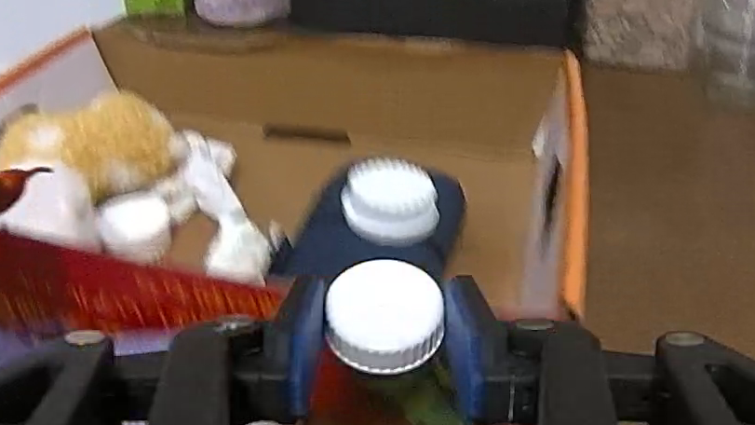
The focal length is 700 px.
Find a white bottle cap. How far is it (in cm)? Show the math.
Pixel: (390, 206)
Opposite edges: (341, 202), (436, 202)
Size in pixels = 436 - 341 = 95 px
Physical size ~ 4.2 cm
Distance = focal length * physical size / size in pixels = 700 * 4.2 / 95 = 30.9 cm
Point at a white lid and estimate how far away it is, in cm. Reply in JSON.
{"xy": [384, 308], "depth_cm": 13.1}
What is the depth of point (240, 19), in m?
0.68
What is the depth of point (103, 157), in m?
0.34
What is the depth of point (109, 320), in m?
0.24
